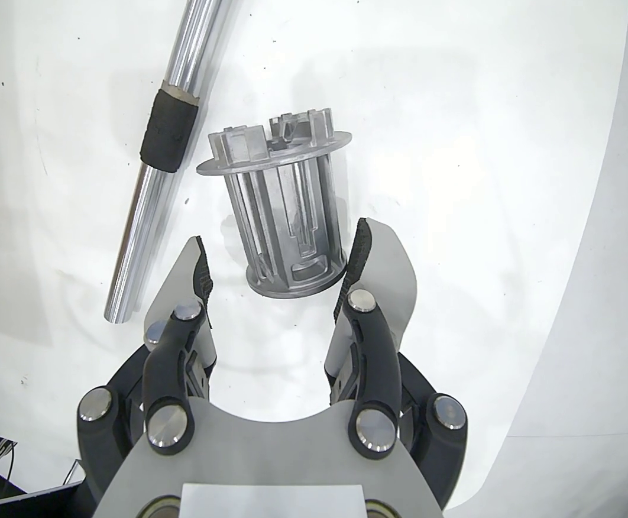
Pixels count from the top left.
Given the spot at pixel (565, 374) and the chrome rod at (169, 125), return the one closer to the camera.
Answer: the chrome rod at (169, 125)
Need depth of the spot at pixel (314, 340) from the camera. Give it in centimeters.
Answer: 17.4cm
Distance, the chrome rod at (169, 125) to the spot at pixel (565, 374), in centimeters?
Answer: 126.5cm
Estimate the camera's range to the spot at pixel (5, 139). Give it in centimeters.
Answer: 13.1cm
